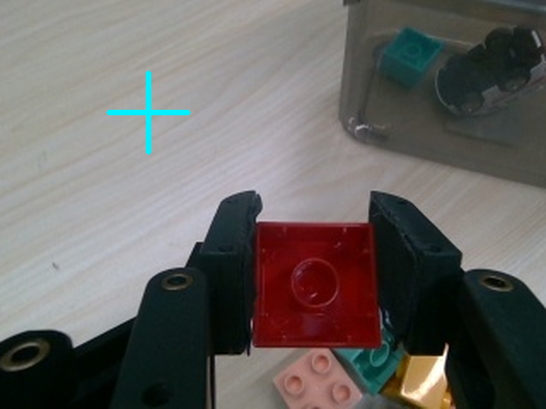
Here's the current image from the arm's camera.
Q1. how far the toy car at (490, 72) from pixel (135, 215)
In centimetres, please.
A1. 25.1 cm

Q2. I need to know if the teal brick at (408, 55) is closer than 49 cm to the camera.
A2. Yes

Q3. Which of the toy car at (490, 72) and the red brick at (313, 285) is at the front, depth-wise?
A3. The red brick, I think.

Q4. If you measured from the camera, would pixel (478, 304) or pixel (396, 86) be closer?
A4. Pixel (478, 304) is nearer.

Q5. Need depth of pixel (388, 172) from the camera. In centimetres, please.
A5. Roughly 25.0 cm from the viewpoint.

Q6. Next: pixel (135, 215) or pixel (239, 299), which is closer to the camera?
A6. Pixel (239, 299) is the nearer one.

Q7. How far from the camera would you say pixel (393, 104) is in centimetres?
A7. I'd say 27.4 cm.

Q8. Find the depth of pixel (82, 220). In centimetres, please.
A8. Around 23.9 cm.

